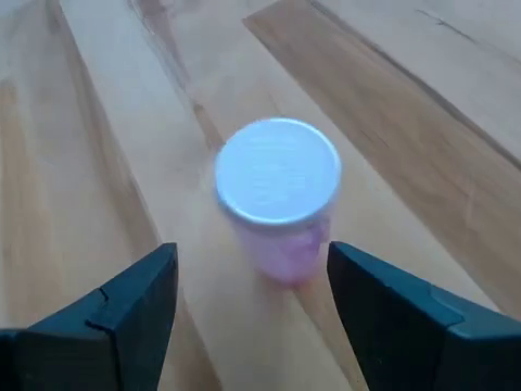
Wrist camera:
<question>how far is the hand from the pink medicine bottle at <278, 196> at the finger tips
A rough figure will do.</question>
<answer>0.04 m</answer>
